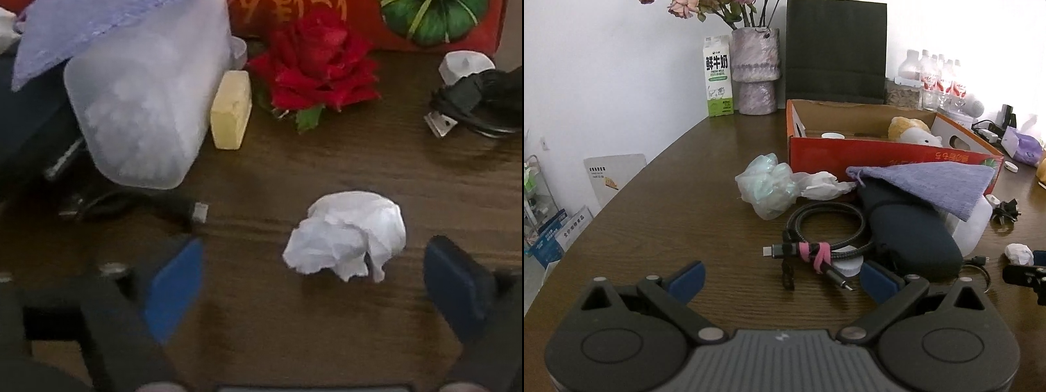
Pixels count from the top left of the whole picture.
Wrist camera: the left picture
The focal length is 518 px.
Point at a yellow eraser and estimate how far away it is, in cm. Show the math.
Position in the image: (231, 111)
Opposite edges: (220, 149), (242, 71)
Size in pixels = √((242 − 220)² + (149 − 71)²) = 81 px
Physical size ≈ 3.7 cm
Depth = focal length × physical size ÷ size in pixels = 518 × 3.7 ÷ 81 = 23.7 cm
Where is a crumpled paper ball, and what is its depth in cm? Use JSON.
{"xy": [349, 239], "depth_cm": 15.9}
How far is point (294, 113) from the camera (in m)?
0.246
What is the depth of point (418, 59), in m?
0.281
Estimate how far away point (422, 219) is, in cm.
19.4
